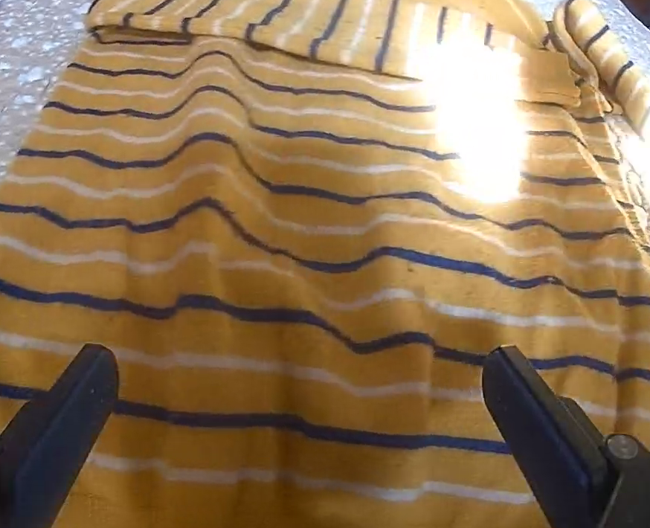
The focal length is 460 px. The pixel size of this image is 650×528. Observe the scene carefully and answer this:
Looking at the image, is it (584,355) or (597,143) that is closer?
(584,355)

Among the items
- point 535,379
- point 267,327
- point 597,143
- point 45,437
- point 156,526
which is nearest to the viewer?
point 45,437

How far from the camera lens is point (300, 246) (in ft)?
0.65

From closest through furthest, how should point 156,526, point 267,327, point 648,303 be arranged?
point 156,526 → point 267,327 → point 648,303

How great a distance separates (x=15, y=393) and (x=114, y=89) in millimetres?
181

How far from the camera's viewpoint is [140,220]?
18.5 cm

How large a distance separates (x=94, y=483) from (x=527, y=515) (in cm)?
16.1

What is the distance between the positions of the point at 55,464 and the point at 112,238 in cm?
12.4

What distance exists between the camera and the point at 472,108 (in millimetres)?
276

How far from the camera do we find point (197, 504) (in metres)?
0.13

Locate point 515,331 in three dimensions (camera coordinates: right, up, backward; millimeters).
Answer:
(83, -31, -188)

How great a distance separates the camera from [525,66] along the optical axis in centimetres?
32.4

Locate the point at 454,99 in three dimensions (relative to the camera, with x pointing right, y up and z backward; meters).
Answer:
(0.086, 0.106, -0.277)

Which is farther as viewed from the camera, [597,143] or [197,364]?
[597,143]

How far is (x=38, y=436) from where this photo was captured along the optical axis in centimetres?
6.7

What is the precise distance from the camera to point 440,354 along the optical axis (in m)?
0.18

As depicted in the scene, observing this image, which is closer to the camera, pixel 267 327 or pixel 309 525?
pixel 309 525

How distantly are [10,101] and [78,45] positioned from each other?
0.231ft

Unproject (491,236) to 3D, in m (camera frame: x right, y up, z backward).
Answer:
(0.081, 0.012, -0.212)

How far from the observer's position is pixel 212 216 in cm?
16.8

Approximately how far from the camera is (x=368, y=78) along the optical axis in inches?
10.80

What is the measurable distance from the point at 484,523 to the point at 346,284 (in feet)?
0.37

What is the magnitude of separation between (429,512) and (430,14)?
338 mm
